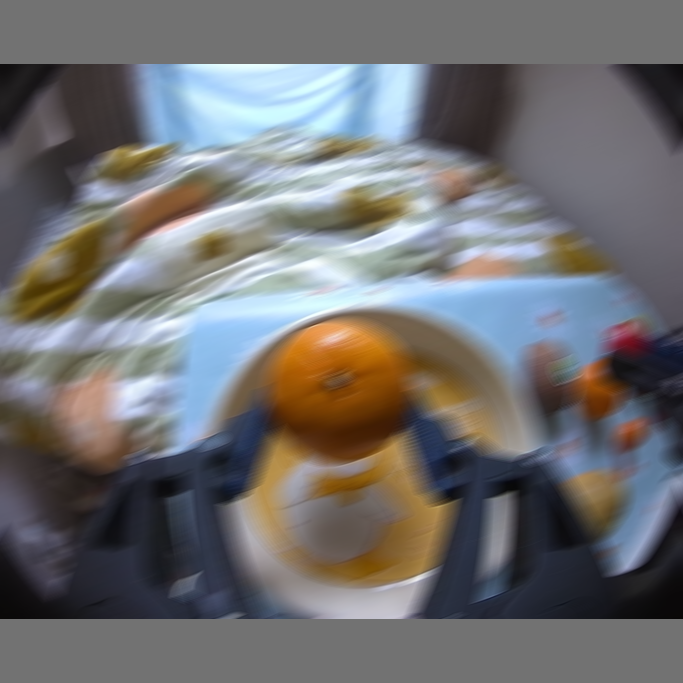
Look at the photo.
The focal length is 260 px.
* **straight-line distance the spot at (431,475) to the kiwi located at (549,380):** 15 centimetres
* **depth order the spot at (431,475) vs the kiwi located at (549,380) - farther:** the kiwi located at (549,380)
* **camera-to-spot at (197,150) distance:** 81 centimetres
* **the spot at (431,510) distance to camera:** 13 centimetres
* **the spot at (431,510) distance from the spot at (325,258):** 42 centimetres
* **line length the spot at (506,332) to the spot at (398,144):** 103 centimetres
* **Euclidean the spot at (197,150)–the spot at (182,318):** 88 centimetres
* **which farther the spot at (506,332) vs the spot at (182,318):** the spot at (182,318)
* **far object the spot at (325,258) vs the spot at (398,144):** the spot at (398,144)
